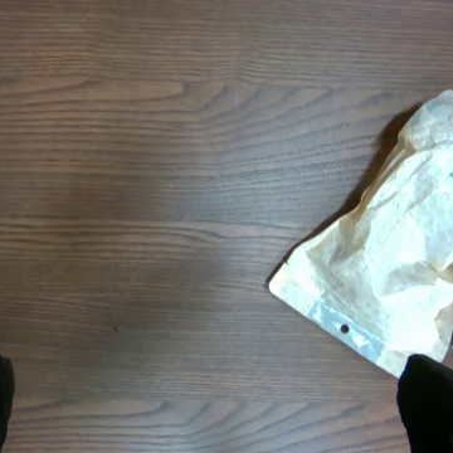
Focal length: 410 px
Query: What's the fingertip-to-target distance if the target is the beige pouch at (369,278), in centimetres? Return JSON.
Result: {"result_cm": 27.2}
